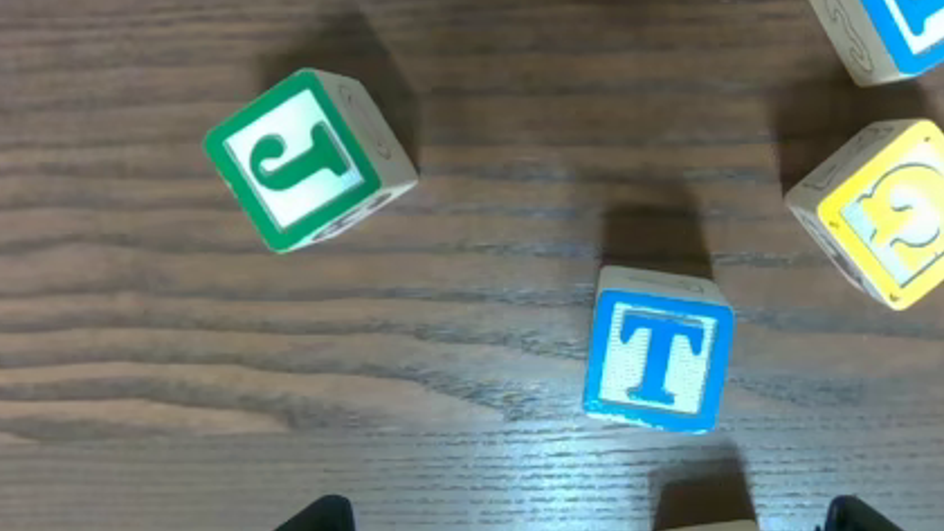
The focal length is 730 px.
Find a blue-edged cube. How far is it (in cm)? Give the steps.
Position in the image: (661, 334)
Edges: (592, 341), (727, 360)
Span in the image = sqrt((727 - 592)**2 + (360 - 341)**2) = 136 px
Real span ~ 3.0 cm
Depth = focal length * real span / span in the image = 730 * 3.0 / 136 = 16.1 cm
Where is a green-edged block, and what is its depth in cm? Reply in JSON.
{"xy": [309, 156], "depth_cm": 15.6}
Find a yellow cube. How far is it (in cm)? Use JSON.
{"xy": [893, 203], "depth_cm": 15.2}
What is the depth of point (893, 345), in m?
0.188
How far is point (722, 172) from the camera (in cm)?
18.2
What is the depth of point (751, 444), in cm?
19.5
